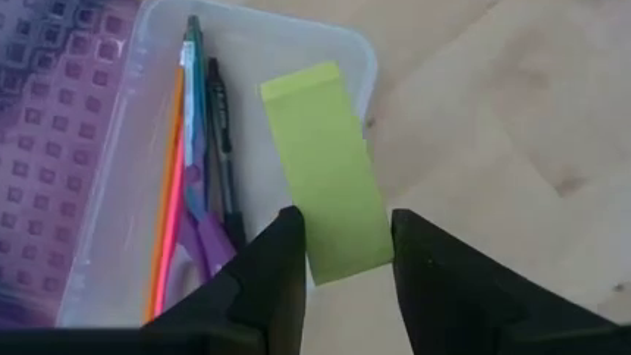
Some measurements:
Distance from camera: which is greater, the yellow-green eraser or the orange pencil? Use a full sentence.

Between the yellow-green eraser and the orange pencil, the one lying at greater depth is the orange pencil.

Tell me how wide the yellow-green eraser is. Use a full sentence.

To fit around the yellow-green eraser, the fingers should spread 1.9 centimeters.

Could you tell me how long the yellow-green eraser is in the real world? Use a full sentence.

Based on the photo, the length of the yellow-green eraser is estimated at 4.8 centimeters.

